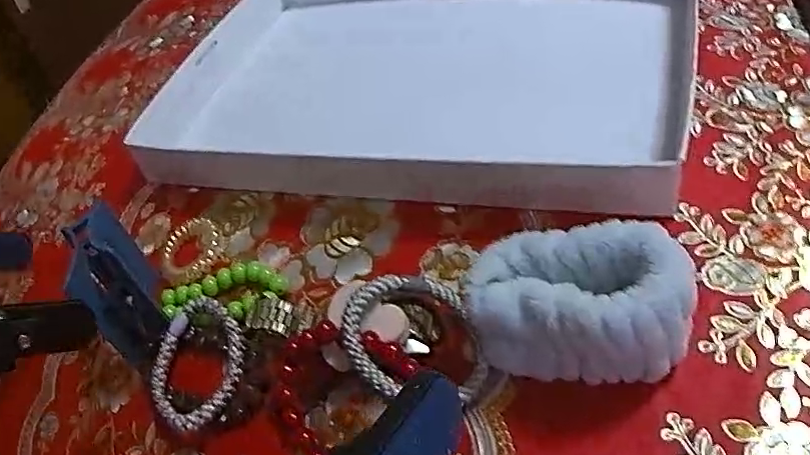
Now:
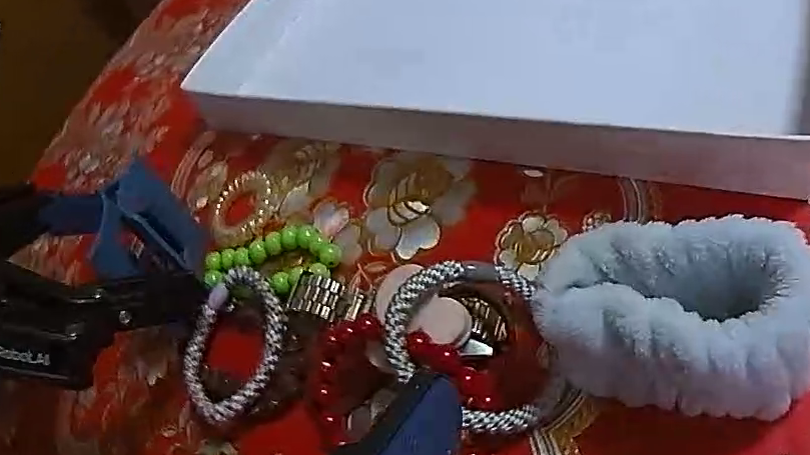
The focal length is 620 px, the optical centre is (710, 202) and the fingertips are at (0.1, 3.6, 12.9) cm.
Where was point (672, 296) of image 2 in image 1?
[571, 282]
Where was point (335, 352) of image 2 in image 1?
[295, 359]
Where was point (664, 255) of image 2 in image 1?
[562, 253]
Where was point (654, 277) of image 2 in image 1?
[555, 271]
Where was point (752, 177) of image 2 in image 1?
[624, 200]
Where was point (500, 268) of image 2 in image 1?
[428, 281]
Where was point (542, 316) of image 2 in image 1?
[471, 307]
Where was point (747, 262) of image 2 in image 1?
[626, 252]
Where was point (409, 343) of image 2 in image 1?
[363, 340]
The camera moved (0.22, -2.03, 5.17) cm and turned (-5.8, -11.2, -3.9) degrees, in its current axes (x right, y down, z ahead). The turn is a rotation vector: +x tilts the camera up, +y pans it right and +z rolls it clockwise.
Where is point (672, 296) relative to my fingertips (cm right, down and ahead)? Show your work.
Same point in image 1: (571, 282)
Lens distortion: small
With the camera's turn undone = (571, 282) rotated by (5.8, 11.2, 3.9) degrees = (692, 212)
Parallax in y = 212 - 296 = -84 px
Pixels from centre = 212 - 202 = 10 px
Depth = (focal length · move down - pixels from centre · move ahead) / parallax = (620 · (-2.03) - 10 · 5.17) / (-84) = (-1258.6 - 51.7) / (-84) = -1310.3 / (-84) = 15.6 cm
Right of the camera = (x - centre x) · depth / focal length = (672 - 710) · 15.6 / 620 = -1.0 cm
Down from the camera = (y - centre y) · depth / focal length = (296 - 202) · 15.6 / 620 = 2.4 cm
From the fingertips = (right, down, depth) - fingertips = (-1.0, 2.4, 15.6) - (0.1, 3.6, 12.9) = (-1.1, -1.2, 2.7) cm
Between the fingers? no
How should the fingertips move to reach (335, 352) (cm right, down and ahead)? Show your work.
Same point in image 1: (295, 359)
Lens distortion: too large to triangulate
Estimated depth ≈ 16.9 cm
Right of the camera ≈ -12.1 cm
Down from the camera ≈ 4.8 cm
From the fingertips = (right, down, depth) - fingertips = (-12.1, 4.8, 16.9) - (0.1, 3.6, 12.9) = (-12.2, 1.2, 4.0) cm
Between the fingers? no
